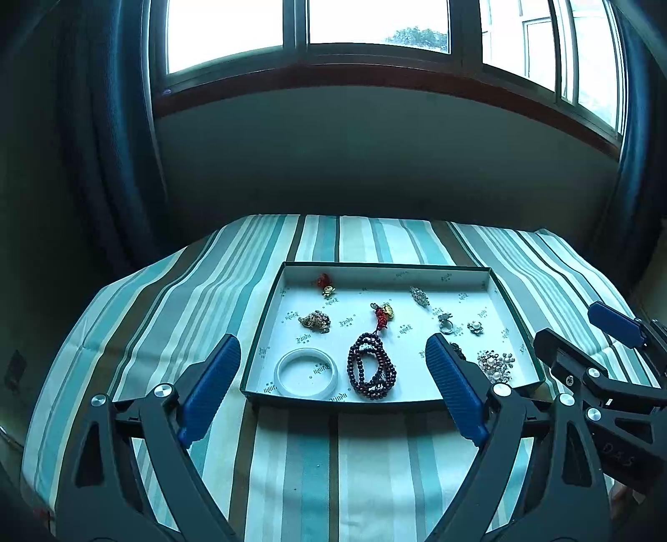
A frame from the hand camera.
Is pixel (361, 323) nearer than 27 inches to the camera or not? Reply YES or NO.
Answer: YES
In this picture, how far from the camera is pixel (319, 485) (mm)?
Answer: approx. 168 millimeters
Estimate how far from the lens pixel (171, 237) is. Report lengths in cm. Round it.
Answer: approx. 78 centimeters
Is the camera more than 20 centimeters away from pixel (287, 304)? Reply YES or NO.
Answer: YES
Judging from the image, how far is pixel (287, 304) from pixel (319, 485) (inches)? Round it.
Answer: approx. 9 inches
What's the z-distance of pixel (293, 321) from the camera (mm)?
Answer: approx. 328 millimeters
